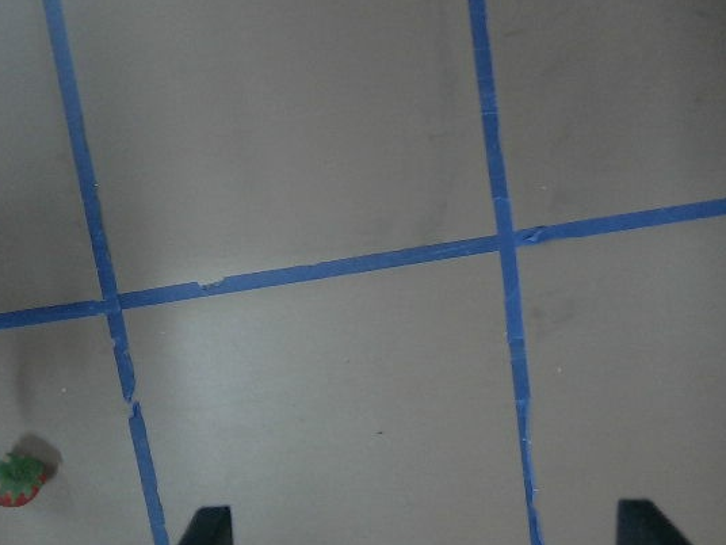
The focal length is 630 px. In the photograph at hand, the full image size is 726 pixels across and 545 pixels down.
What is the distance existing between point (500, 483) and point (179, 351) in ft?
0.72

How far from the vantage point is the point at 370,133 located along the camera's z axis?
37.2 centimetres

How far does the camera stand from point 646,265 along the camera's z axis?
0.38 meters

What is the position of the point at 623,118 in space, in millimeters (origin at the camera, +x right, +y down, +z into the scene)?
(153, -90, 370)

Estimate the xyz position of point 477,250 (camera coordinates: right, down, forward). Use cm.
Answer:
(6.9, -1.3, 38.0)

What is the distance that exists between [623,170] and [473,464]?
203 mm

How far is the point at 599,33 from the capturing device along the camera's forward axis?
364mm

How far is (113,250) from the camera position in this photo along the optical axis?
380 millimetres

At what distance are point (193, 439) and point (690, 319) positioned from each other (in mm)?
319

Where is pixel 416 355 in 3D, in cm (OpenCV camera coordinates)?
(3.3, 5.2, 38.8)

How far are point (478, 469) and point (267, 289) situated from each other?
176mm

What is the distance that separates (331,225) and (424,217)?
5.6 centimetres

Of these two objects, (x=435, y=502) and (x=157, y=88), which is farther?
(x=435, y=502)

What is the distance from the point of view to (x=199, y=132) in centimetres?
37.2

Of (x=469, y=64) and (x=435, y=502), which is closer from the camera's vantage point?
(x=469, y=64)

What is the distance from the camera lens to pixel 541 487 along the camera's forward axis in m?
0.40

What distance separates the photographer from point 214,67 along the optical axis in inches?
14.45

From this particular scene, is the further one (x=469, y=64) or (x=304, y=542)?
(x=304, y=542)

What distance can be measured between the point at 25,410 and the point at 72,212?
0.13m

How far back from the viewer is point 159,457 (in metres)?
0.40

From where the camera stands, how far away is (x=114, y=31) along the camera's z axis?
1.197 ft
